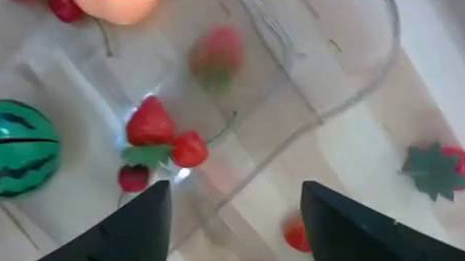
If the robot picked up the blurred strawberry near x=218, y=53, which horizontal direction would it need to carry it to reach the green watermelon near x=0, y=147?
Answer:
left
The green watermelon near x=0, y=147 stays where it is. Does the blurred strawberry near x=218, y=53 need to move up or down in the image to get there?
Answer:
down
